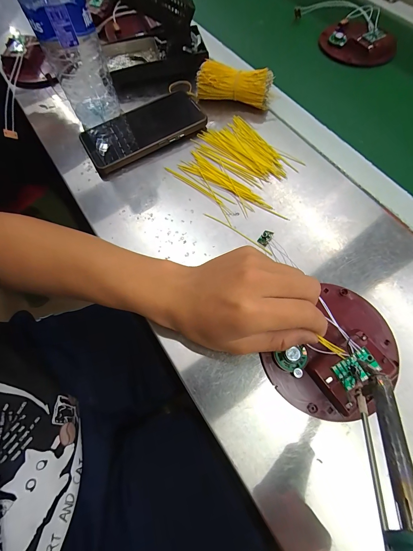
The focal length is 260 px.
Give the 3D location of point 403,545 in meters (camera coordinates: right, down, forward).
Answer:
(0.090, 0.123, 0.118)

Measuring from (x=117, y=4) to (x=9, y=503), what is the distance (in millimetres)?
662

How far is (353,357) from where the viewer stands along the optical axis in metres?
0.218

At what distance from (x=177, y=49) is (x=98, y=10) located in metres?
0.197

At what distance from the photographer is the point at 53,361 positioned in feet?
1.137

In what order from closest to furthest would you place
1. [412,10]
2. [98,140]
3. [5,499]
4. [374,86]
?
[5,499] → [98,140] → [412,10] → [374,86]

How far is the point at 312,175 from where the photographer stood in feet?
1.071

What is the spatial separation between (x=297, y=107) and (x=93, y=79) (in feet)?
0.887

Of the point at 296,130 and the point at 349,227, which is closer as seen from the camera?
the point at 349,227

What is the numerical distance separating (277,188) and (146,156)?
17.8 cm

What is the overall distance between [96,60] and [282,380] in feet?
1.346

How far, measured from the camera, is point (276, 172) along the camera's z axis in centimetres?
32.5

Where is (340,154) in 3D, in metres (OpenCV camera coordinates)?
(0.173, -0.157, 0.334)

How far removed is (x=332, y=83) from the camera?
583 millimetres

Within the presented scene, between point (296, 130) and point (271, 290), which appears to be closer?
point (271, 290)

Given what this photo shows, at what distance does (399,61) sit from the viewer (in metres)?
0.532

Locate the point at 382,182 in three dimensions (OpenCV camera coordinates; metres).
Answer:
(0.213, -0.112, 0.313)

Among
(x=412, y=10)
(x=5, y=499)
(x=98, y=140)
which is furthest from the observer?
(x=412, y=10)

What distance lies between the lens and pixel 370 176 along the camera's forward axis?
1.046 feet

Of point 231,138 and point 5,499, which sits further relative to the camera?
point 231,138

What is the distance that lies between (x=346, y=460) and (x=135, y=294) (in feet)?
1.136

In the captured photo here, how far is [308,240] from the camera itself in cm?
28.9

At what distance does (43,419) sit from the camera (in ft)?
0.965
